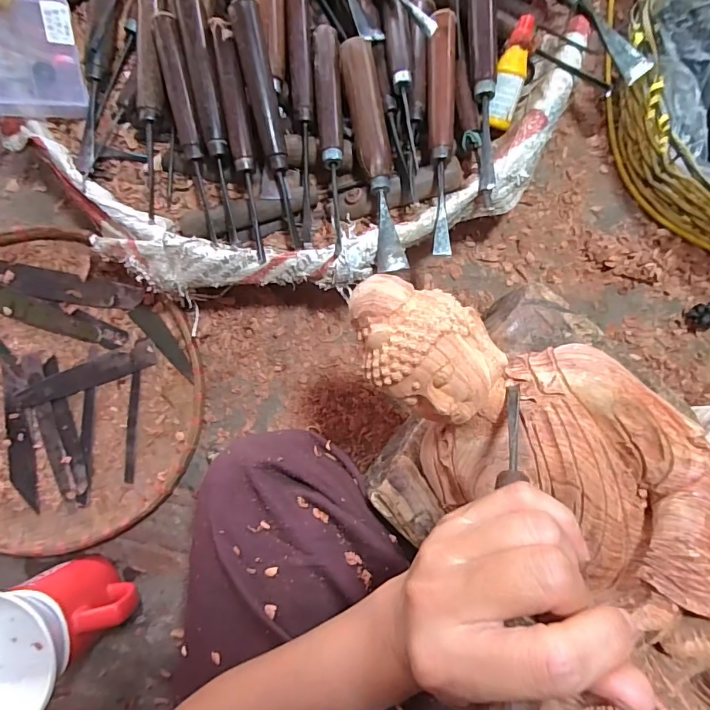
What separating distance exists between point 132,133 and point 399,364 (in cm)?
32.1

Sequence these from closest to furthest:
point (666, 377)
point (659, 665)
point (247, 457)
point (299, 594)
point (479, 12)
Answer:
point (659, 665), point (299, 594), point (247, 457), point (479, 12), point (666, 377)

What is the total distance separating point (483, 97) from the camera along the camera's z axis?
35.7 centimetres

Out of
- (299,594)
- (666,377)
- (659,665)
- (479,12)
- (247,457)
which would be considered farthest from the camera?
(666,377)

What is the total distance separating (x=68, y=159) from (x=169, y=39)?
4.84 inches

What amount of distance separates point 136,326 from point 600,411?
1.283ft

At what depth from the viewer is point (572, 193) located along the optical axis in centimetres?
42.8

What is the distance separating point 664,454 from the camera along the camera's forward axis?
24.7cm

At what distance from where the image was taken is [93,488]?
425mm

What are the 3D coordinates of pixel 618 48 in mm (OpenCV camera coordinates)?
(196, -227, 356)

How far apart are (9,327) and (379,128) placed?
38.8 centimetres

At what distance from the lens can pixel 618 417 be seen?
0.25 metres

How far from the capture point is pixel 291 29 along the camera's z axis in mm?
363

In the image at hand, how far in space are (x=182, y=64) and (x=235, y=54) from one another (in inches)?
1.61

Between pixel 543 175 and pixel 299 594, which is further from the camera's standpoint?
pixel 543 175

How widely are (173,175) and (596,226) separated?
0.37 metres

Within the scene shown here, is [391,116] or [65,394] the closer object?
[391,116]

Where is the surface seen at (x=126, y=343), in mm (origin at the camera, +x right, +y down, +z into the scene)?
(-218, -9, 429)

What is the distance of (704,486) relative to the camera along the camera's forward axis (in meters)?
0.24

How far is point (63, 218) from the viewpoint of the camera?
0.43m

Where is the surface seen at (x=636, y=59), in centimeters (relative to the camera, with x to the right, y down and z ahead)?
(20.7, -21.7, 35.3)

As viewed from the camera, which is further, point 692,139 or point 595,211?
point 595,211

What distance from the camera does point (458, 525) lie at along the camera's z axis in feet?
0.59
